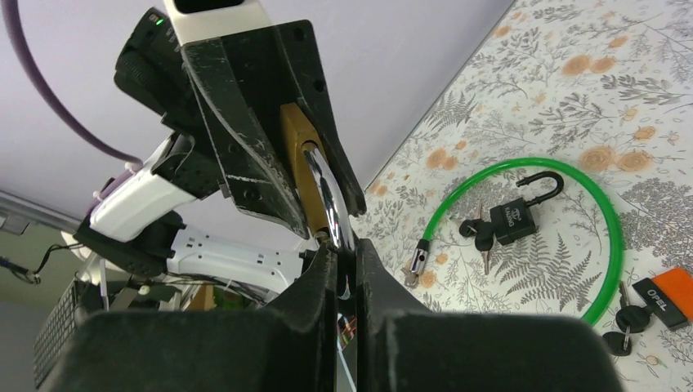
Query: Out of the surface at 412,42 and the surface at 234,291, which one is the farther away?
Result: The surface at 234,291
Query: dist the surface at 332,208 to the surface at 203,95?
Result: 0.101 meters
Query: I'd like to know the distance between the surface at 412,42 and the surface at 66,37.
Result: 0.649 meters
